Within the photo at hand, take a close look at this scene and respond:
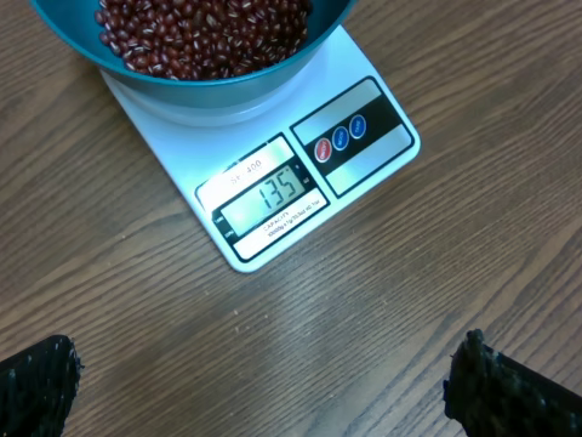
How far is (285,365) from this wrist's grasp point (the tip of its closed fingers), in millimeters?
166

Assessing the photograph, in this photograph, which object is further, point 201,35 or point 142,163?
point 142,163

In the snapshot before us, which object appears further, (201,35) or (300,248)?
(300,248)

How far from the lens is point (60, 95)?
0.260 m

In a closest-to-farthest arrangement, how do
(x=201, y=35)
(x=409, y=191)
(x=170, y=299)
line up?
(x=201, y=35)
(x=170, y=299)
(x=409, y=191)

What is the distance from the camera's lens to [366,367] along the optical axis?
10.08 inches

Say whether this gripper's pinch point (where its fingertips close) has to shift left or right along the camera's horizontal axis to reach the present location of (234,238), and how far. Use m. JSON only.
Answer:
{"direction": "left", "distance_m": 0.029}

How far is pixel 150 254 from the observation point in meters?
0.250

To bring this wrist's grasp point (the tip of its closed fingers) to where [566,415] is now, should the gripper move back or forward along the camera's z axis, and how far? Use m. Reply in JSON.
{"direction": "back", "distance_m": 0.032}

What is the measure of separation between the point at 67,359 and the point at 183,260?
164 mm

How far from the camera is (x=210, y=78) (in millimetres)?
221

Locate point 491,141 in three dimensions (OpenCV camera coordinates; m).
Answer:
(0.145, -0.056, 0.292)

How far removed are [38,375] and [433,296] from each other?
243mm

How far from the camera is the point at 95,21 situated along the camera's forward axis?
0.219 m

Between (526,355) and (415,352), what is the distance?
0.255 ft

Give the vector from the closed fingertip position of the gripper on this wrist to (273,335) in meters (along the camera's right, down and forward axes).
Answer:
(-0.006, 0.041, 0.156)

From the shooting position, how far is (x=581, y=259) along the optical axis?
28.6cm

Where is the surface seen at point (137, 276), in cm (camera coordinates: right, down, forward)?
(-9.8, 3.7, 24.6)

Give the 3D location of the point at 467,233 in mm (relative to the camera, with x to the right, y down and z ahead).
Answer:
(122, 11, 279)

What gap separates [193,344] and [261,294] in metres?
0.053

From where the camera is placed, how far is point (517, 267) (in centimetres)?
27.9

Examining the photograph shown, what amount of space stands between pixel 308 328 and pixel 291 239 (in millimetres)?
59

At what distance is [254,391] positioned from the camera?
24.5cm

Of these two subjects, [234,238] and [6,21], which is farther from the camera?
[6,21]

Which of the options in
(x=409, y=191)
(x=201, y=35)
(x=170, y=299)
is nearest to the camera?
(x=201, y=35)

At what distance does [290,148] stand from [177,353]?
147mm

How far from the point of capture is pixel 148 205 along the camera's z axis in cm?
25.4
